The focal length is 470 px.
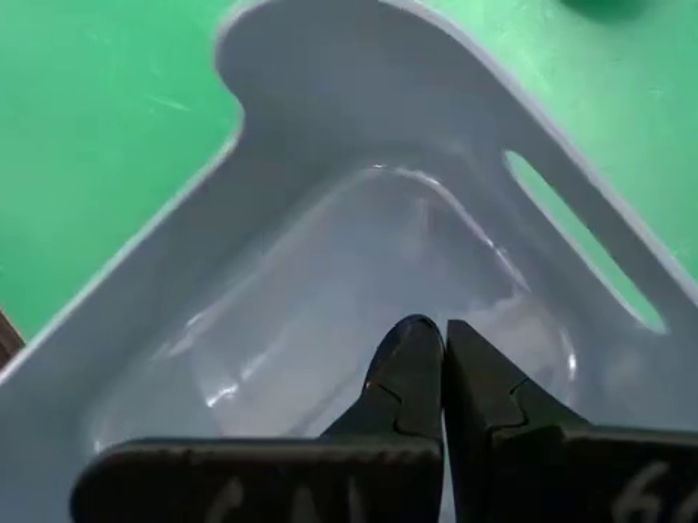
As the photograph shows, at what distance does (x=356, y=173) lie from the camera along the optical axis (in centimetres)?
21.8

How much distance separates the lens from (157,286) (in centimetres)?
21.9

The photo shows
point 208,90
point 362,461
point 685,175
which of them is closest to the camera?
point 362,461

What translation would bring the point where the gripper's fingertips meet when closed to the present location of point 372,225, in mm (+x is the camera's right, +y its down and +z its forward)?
(-7, -35, 112)

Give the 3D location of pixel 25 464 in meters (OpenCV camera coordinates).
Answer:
(-0.140, 0.088, 0.211)

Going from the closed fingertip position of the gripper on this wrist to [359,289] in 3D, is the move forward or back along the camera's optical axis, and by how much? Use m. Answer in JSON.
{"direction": "forward", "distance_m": 0.117}

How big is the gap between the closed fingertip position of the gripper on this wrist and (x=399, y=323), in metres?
0.113

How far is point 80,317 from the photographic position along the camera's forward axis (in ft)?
0.667

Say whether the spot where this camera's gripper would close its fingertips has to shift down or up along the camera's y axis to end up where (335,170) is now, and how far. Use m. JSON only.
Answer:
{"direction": "up", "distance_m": 0.060}

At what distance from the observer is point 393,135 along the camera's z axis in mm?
200

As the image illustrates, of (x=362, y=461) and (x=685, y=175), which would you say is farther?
(x=685, y=175)

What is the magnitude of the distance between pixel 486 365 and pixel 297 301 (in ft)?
0.529

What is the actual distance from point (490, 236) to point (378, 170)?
59mm

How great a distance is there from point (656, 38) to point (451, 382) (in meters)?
0.189

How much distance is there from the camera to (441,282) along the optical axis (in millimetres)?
216

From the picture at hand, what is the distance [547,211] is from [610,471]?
0.591 feet

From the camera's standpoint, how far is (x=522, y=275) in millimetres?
208

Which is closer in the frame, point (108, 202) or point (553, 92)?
point (553, 92)

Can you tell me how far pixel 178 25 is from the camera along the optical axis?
0.235 meters

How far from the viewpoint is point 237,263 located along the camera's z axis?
0.232m

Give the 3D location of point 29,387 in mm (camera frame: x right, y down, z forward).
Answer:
(-133, 52, 204)

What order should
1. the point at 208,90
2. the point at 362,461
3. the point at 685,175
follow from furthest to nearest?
the point at 208,90 > the point at 685,175 > the point at 362,461

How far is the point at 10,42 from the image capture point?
0.258 meters

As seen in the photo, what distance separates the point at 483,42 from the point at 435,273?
0.341ft

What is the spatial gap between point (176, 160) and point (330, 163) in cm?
8.4

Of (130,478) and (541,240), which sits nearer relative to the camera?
(130,478)

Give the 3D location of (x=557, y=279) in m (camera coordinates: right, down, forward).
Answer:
(0.093, 0.008, 0.205)
